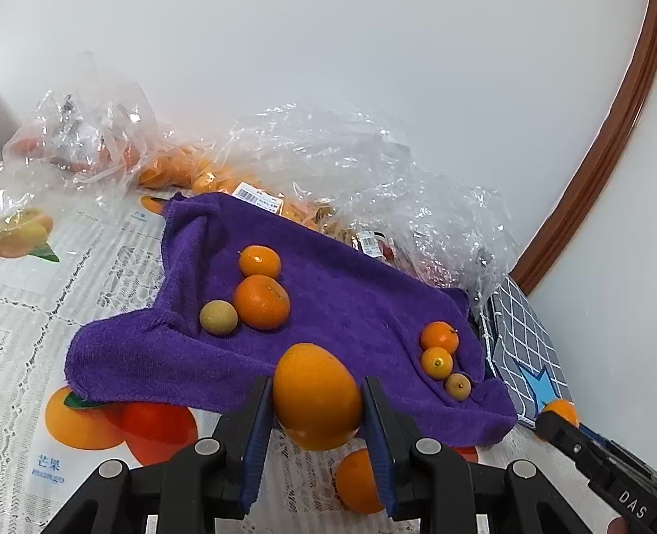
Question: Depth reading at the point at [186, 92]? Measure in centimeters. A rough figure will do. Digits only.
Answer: 38

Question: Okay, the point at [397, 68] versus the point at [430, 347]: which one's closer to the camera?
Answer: point at [430, 347]

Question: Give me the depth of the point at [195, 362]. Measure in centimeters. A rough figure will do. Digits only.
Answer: 15

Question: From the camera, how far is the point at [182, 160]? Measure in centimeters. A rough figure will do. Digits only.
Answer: 36

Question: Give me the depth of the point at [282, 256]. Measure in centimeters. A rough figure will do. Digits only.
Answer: 34

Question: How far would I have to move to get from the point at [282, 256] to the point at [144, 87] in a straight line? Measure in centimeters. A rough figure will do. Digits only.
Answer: 32

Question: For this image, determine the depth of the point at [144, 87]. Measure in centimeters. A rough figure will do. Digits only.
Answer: 35

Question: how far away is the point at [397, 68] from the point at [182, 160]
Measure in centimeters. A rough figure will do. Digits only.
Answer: 34

